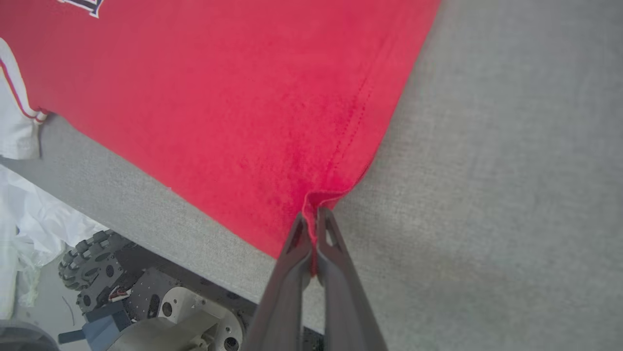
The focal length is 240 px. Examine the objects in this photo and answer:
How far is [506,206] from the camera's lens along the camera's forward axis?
0.10 metres

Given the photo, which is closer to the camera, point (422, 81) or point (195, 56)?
point (422, 81)

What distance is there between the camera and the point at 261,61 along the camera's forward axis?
0.13 m

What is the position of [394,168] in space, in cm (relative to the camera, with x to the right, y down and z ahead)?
(4.1, -0.4, 11.3)

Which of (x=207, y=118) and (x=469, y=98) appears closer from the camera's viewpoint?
(x=469, y=98)

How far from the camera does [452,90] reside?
0.342ft

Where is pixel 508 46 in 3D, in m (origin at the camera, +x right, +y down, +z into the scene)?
(0.085, -0.055, 0.096)

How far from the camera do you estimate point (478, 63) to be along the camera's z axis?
0.10 metres

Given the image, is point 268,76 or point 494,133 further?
point 268,76

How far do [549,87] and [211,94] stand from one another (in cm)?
16.1

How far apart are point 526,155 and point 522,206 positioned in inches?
0.85

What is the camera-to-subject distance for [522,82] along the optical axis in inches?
3.74

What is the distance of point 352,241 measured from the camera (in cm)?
11.8

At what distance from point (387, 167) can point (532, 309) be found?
0.275ft

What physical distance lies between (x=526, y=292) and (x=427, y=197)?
2.18 inches

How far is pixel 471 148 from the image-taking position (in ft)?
0.34

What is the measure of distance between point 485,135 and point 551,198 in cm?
3.6

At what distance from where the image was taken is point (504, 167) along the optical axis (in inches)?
3.89

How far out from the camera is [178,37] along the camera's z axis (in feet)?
0.49

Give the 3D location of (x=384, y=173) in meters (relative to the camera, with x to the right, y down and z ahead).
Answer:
(0.036, -0.002, 0.114)

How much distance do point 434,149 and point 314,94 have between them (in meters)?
0.06
